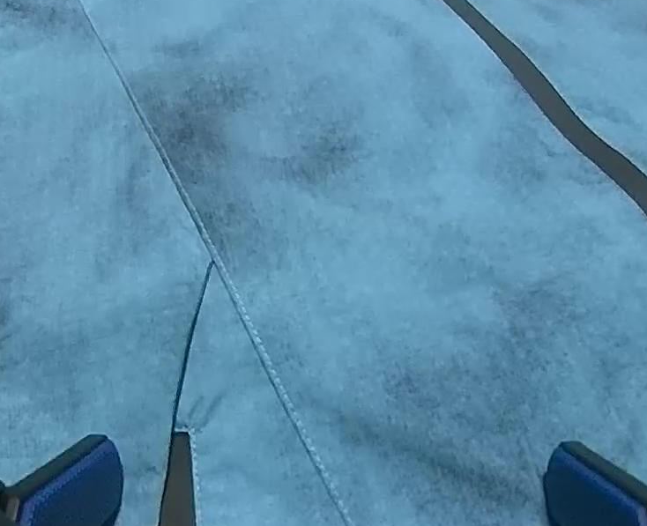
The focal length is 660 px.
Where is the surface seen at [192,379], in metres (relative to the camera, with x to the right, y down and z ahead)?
(-0.030, 0.027, 0.148)

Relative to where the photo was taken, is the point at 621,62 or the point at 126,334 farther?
the point at 621,62

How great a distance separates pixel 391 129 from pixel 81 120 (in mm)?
107

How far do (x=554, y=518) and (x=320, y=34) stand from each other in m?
0.20

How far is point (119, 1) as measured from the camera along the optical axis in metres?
0.27

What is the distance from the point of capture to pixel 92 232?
0.18m

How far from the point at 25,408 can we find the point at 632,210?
179 mm

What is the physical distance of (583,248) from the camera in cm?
17.5

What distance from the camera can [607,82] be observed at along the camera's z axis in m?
0.24

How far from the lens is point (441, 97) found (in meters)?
0.23

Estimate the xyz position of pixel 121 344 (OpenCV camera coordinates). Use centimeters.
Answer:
(-4.9, 2.0, 15.4)

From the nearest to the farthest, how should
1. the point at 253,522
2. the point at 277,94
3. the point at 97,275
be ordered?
the point at 253,522
the point at 97,275
the point at 277,94

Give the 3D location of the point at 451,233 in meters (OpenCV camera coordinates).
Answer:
(0.036, -0.009, 0.182)

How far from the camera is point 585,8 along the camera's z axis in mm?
278

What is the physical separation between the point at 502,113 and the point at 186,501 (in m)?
0.17

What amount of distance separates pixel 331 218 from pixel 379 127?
1.84 inches

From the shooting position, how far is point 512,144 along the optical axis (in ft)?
0.69

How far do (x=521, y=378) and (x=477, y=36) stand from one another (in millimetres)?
170

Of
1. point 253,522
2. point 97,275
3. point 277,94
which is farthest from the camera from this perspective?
point 277,94

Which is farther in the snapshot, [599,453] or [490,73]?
[490,73]

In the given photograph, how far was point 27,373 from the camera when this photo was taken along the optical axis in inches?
5.76

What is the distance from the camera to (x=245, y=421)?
5.54 inches

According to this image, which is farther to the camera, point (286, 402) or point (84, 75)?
point (84, 75)
